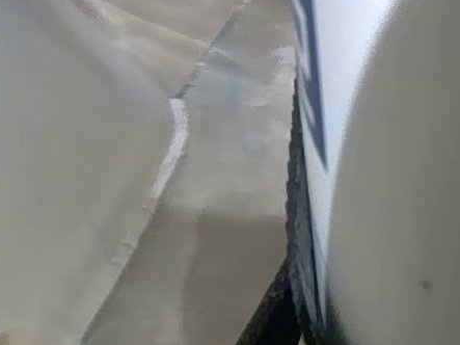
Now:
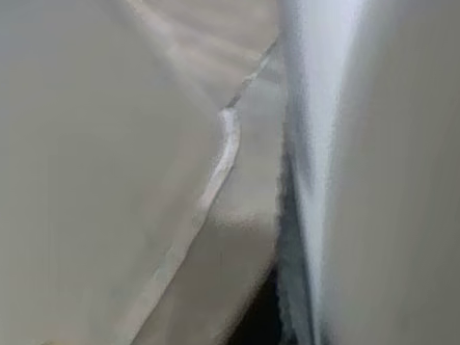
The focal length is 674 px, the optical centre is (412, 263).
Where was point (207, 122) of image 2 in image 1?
[156, 112]
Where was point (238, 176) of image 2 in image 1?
[188, 164]
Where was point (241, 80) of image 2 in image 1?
[190, 69]
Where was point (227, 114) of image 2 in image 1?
[177, 104]
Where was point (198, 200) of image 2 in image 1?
[150, 188]
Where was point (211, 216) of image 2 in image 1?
[162, 204]
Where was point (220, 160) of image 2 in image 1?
[170, 148]
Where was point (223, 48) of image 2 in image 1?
[172, 37]
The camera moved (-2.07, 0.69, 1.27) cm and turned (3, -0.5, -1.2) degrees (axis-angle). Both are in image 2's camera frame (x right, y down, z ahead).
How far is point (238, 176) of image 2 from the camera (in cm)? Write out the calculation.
Match in image 1: (188, 164)
Lens distortion: small
Without the rotation = (188, 164) rotated by (-3, 0.5, 1.2) degrees = (198, 195)
Parallax in x = 198 - 238 = -40 px
Pixels from centre = 198 - 412 = -214 px
Depth = (focal length * move right - pixels from centre * move ahead) / parallax = (674 * (-2.07) - (-214) * 1.27) / (-40) = (-1395.18 - (-271.78)) / (-40) = -1123.4 / (-40) = 28.1 cm
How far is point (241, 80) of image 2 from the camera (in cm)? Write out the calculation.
Match in image 1: (190, 69)
Lens distortion: small
Without the rotation = (190, 69) rotated by (-3, 0.5, 1.2) degrees = (203, 103)
Parallax in x = 203 - 241 = -38 px
Pixels from centre = 203 - 412 = -209 px
Depth = (focal length * move right - pixels from centre * move ahead) / parallax = (674 * (-2.07) - (-209) * 1.27) / (-38) = (-1395.18 - (-265.43)) / (-38) = -1129.75 / (-38) = 29.7 cm
